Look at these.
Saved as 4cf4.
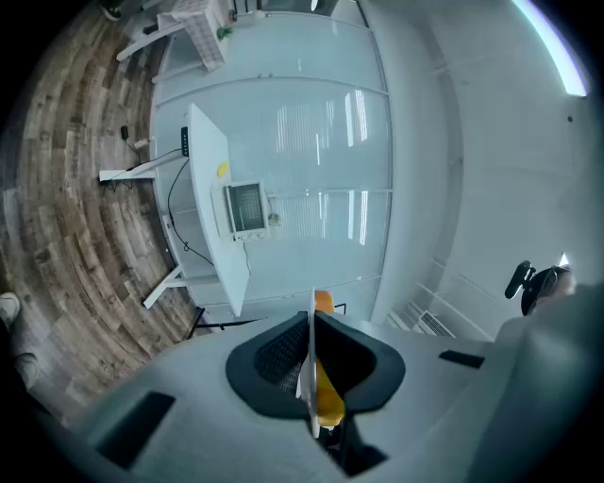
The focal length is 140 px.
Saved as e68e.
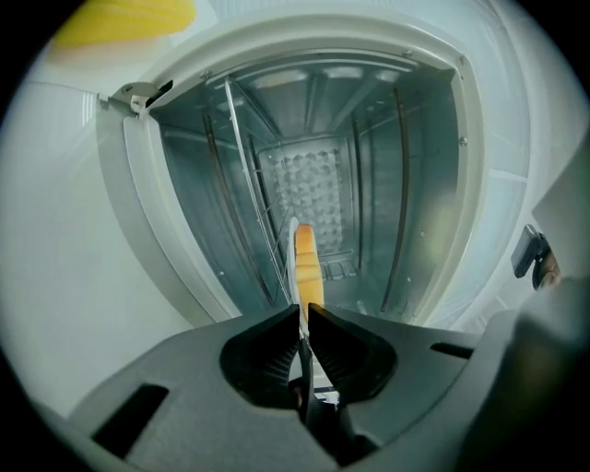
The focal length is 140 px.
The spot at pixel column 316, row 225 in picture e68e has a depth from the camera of 0.34m.
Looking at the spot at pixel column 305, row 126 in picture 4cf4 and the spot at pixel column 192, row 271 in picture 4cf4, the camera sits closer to the spot at pixel column 305, row 126 in picture 4cf4.
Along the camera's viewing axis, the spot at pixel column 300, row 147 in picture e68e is 0.26m out.
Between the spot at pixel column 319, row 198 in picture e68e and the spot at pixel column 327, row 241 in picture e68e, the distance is 0.11m.
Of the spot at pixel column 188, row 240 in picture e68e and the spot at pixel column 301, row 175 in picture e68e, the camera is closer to the spot at pixel column 188, row 240 in picture e68e.
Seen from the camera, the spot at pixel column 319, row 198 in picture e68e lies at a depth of 0.31m.
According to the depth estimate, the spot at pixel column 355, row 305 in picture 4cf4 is 1.96m from the camera.
